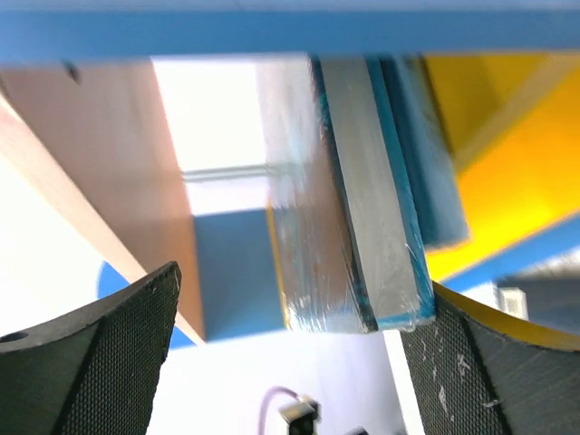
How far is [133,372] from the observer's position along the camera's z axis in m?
0.103

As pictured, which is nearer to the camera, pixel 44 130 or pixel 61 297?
pixel 44 130

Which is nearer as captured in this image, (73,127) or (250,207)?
(73,127)

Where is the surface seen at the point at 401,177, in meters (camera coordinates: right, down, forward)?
(0.033, -0.012, 0.104)

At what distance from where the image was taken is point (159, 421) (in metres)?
0.776

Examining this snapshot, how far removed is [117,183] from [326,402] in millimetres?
853

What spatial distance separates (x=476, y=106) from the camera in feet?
0.349

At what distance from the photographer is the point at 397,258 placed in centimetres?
9.9

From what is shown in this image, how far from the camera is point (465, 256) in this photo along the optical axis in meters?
0.319

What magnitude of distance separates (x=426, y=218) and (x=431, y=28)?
0.196 feet

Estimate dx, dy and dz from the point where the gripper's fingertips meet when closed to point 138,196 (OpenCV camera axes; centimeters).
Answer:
(-7.2, -3.2, 2.5)

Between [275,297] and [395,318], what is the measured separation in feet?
1.481

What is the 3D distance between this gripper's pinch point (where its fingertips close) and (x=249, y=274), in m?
0.405

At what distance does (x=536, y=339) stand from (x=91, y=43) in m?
0.099

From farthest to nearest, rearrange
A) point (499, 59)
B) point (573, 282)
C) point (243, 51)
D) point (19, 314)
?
point (19, 314)
point (573, 282)
point (499, 59)
point (243, 51)

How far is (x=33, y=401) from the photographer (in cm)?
6.3

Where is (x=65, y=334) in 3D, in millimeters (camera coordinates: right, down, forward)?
(-48, 25, 76)

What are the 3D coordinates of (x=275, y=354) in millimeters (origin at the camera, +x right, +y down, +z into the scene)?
(-30, 331, 857)

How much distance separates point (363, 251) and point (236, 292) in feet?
1.491

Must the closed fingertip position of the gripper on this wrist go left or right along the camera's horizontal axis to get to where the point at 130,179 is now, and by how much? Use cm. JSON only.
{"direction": "left", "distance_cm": 7.0}

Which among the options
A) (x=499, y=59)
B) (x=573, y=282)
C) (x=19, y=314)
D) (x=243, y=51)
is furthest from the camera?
(x=19, y=314)

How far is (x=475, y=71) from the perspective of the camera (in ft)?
0.345

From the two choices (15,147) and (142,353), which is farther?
(142,353)

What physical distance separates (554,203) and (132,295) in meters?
0.254

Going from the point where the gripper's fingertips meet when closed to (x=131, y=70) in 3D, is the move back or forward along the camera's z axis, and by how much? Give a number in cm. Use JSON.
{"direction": "forward", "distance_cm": 4.7}

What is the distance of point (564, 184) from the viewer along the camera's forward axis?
22.0 centimetres

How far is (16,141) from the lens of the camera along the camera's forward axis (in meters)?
0.077
